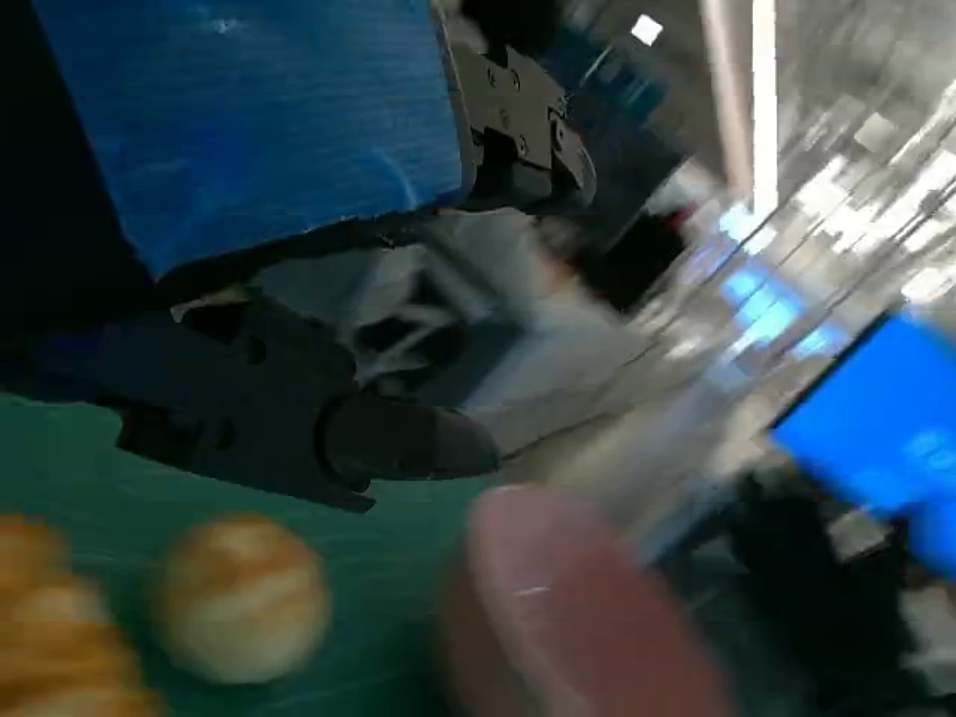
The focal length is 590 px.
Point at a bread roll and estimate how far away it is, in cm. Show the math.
Location: (244, 605)
Opposite edges: (242, 516), (242, 683)
Size in pixels = 683 - 516 = 167 px
True size ≈ 7.5 cm
Depth = focal length × true size / size in pixels = 590 × 7.5 / 167 = 26.5 cm
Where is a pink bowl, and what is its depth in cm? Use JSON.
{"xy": [559, 628], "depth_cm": 41.1}
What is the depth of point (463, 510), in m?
0.569
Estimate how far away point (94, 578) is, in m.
0.266
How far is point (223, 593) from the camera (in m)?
0.259
